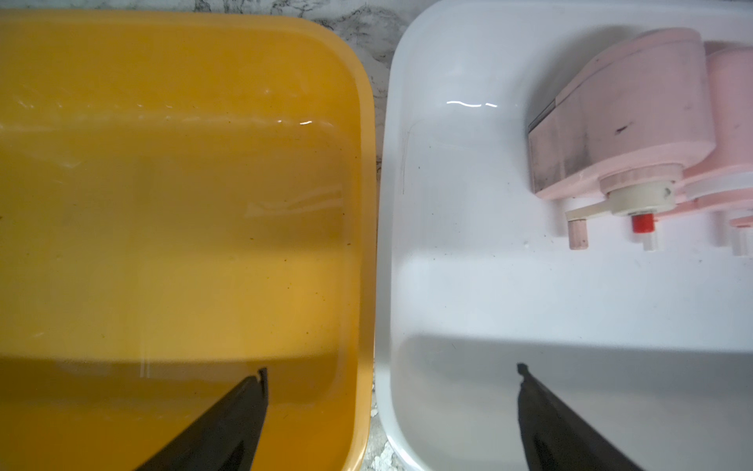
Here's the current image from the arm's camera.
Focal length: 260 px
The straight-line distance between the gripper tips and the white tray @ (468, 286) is 11.6cm.
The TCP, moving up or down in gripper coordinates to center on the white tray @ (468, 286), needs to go 2.7cm down.
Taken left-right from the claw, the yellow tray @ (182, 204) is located 15.2cm left.
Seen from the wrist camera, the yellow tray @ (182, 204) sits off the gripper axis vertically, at 2.1cm up.
